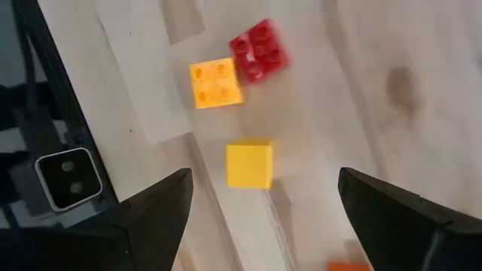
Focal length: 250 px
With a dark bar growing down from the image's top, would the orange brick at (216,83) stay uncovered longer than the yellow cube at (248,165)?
no

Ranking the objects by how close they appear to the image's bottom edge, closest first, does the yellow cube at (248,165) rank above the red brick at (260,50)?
yes

